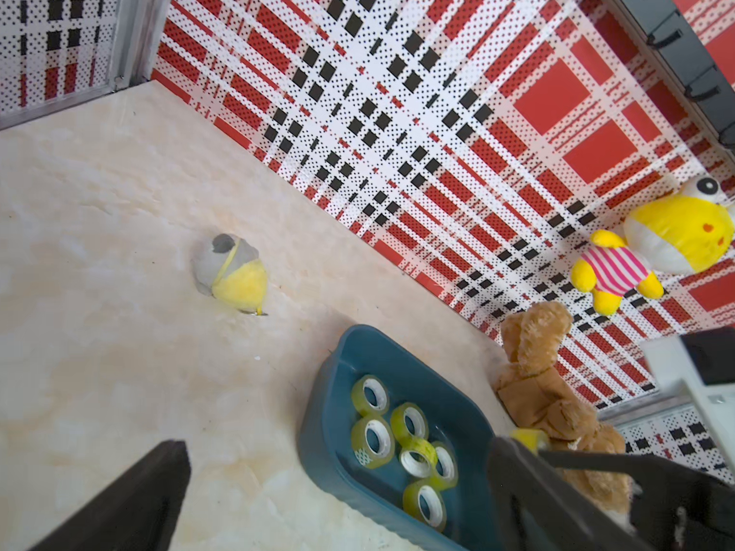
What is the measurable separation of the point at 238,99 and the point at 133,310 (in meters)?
0.391

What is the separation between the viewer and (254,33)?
0.463 metres

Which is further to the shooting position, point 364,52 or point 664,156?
point 664,156

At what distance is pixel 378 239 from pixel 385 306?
170 millimetres

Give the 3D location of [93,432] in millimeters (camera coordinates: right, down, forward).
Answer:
(-199, 107, 218)

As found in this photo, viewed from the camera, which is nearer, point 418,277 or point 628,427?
point 418,277

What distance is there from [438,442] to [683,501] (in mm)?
263

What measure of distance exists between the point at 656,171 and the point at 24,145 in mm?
817

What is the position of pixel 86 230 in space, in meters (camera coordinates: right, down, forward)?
(-0.272, -0.041, 0.289)

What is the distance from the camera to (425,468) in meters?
0.388

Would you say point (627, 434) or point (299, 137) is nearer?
point (299, 137)

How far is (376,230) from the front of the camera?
0.661m

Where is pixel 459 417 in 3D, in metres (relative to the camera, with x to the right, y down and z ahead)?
(0.120, 0.177, 0.448)

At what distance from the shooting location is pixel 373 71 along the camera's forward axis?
19.08 inches

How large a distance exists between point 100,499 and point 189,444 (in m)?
0.223

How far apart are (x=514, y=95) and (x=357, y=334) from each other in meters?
0.397

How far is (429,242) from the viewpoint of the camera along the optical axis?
0.667 m

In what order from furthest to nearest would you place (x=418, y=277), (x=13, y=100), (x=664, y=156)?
(x=418, y=277), (x=664, y=156), (x=13, y=100)

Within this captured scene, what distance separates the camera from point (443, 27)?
44.3 cm

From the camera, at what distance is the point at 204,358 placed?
0.300m

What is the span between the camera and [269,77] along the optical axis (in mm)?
499

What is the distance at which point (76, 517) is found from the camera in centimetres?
6.2

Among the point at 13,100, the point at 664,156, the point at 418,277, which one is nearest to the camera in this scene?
the point at 13,100
